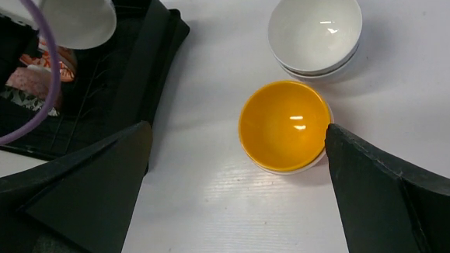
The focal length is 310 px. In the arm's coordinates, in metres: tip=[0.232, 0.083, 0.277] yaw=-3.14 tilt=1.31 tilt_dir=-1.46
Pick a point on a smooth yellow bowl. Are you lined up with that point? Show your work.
Smooth yellow bowl: pixel (284, 119)
Spot straight below the gripper: (325, 189)
Offset right in the picture ≈ -0.040 m
Offset up in the picture ≈ 0.085 m
Picture right, in the arm's axes = (cos(yaw), sin(yaw)) = (cos(-3.14), sin(-3.14)) = (-1.000, -0.002)
Picture up, in the arm's axes = (-sin(yaw), cos(yaw)) = (0.002, -1.000)
Move = offset right * picture right + offset up * picture up = -0.040 * (-1.000, -0.002) + 0.085 * (0.002, -1.000) = (0.040, -0.085) m
Target = tip + move = (0.232, 0.083) + (0.040, -0.085) = (0.272, -0.002) m
Distance to move = sqrt(0.040^2 + (-0.085)^2) = 0.094 m
Lined up (within 0.02 m)? 0.094 >= 0.02, so no
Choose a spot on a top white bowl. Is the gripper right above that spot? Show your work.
Top white bowl: pixel (315, 22)
Spot straight below the gripper: (325, 189)
Offset right in the picture ≈ 0.017 m, after correcting for the viewing angle (in raw pixels, the point is left of the landing spot)
Offset up in the picture ≈ 0.200 m
Picture right, in the arm's axes = (cos(yaw), sin(yaw)) = (cos(-3.14), sin(-3.14)) = (-1.000, -0.002)
Picture up, in the arm's axes = (-sin(yaw), cos(yaw)) = (0.002, -1.000)
Move = offset right * picture right + offset up * picture up = 0.017 * (-1.000, -0.002) + 0.200 * (0.002, -1.000) = (-0.017, -0.200) m
Target = tip + move = (0.232, 0.083) + (-0.017, -0.200) = (0.215, -0.117) m
Distance to move = sqrt((-0.017)^2 + (-0.200)^2) = 0.201 m
Lined up (within 0.02 m)? 0.201 >= 0.02, so no
